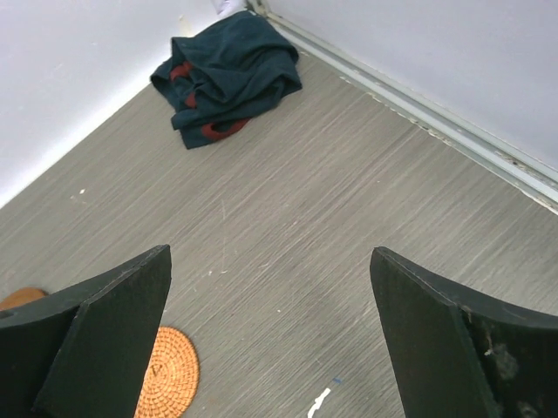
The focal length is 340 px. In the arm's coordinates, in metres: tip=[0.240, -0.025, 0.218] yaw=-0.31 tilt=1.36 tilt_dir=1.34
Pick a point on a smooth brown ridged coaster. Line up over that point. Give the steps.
Smooth brown ridged coaster: pixel (171, 379)
Spot straight below the gripper: (342, 326)
Gap right in the picture ≈ -0.183 m
Gap up in the picture ≈ -0.047 m
Picture right, in the arm's axes = (cos(yaw), sin(yaw)) = (cos(-0.31), sin(-0.31)) = (0.952, -0.305)
Picture up, in the arm's axes = (-sin(yaw), cos(yaw)) = (0.305, 0.952)
Move = gap right * picture right + gap up * picture up = -0.183 * (0.952, -0.305) + (-0.047) * (0.305, 0.952) = (-0.189, 0.011) m
New position = tip + move = (0.240, -0.025) + (-0.189, 0.011) = (0.051, -0.014) m
Length of the move = sqrt((-0.189)^2 + 0.011^2) = 0.189 m
Already lined up (within 0.02 m)? 0.189 >= 0.02, so no
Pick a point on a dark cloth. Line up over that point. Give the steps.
Dark cloth: pixel (227, 74)
Spot straight below the gripper: (342, 326)
Gap right in the picture ≈ -0.110 m
Gap up in the picture ≈ 0.305 m
Picture right, in the arm's axes = (cos(yaw), sin(yaw)) = (cos(-0.31), sin(-0.31)) = (0.952, -0.305)
Picture up, in the arm's axes = (-sin(yaw), cos(yaw)) = (0.305, 0.952)
Move = gap right * picture right + gap up * picture up = -0.110 * (0.952, -0.305) + 0.305 * (0.305, 0.952) = (-0.012, 0.324) m
New position = tip + move = (0.240, -0.025) + (-0.012, 0.324) = (0.228, 0.299) m
Length of the move = sqrt((-0.012)^2 + 0.324^2) = 0.324 m
Already lined up (within 0.02 m)? 0.324 >= 0.02, so no
